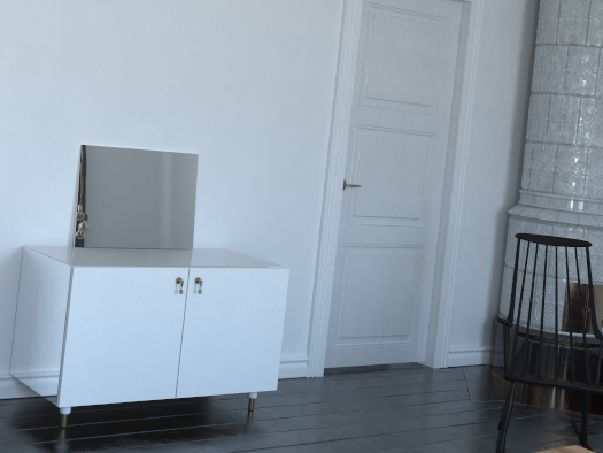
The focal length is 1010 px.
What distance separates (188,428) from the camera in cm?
480

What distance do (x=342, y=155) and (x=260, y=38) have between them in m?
0.90

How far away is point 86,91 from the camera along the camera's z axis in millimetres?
4890

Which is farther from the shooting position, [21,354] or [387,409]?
[387,409]

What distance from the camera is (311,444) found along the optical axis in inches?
189

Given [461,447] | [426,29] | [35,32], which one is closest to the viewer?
[35,32]

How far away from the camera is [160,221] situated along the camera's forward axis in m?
5.23

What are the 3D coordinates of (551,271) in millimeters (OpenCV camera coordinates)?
(1548, 269, 6533)

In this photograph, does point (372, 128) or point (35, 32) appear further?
point (372, 128)

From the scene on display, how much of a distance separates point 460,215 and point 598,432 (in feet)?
5.28

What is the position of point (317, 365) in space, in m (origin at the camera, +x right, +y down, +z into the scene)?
(0.09, 0.80, 6.07)

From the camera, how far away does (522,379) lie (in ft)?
16.1

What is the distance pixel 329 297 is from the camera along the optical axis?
238 inches

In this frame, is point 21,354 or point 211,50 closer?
point 21,354

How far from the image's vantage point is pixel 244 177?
18.3 ft

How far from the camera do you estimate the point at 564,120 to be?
6.50m

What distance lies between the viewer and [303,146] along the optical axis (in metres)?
5.81

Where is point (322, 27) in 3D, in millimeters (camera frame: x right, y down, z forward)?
(122, -1144, 5765)

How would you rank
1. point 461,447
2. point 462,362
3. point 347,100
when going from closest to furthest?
point 461,447, point 347,100, point 462,362

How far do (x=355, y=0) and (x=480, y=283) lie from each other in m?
2.16

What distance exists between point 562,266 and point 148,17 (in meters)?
3.08

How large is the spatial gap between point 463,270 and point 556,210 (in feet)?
2.33

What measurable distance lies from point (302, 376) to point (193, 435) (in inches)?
55.1
